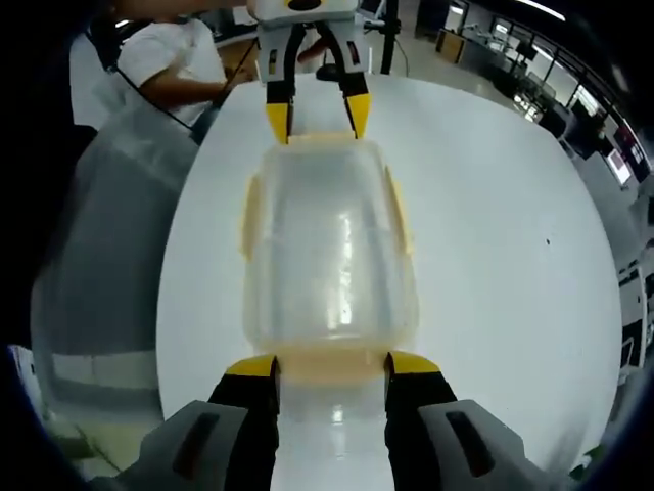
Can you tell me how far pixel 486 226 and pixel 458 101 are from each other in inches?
15.43

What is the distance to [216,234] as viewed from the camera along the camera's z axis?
23.4cm

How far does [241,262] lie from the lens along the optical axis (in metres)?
0.221

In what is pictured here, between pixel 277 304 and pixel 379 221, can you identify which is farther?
pixel 379 221

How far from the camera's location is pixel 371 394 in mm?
170

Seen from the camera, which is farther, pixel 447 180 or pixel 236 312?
pixel 447 180

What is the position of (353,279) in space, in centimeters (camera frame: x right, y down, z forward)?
(1.9, 2.3, 18.0)

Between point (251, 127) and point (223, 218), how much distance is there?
18.7 centimetres

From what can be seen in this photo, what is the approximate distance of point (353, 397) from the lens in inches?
6.67

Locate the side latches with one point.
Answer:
[250,215]

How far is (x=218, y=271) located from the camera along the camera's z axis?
217 millimetres

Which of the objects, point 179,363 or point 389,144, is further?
point 389,144

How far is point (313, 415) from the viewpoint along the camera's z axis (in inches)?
6.38

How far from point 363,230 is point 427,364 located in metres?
0.133

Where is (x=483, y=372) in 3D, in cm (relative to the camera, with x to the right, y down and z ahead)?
(17.2, 13.6, 16.8)

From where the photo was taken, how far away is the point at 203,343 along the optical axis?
18.7 cm

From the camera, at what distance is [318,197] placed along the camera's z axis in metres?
0.208

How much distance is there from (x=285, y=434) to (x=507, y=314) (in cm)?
28.3
